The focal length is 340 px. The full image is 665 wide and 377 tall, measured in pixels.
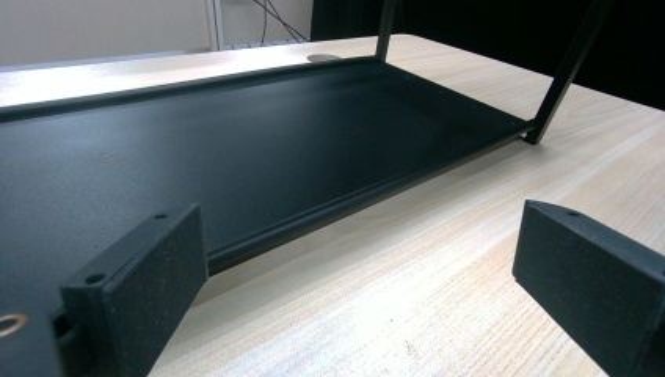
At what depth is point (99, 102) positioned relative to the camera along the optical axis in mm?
284

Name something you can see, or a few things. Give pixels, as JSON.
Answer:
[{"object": "worktop", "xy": [439, 267]}]
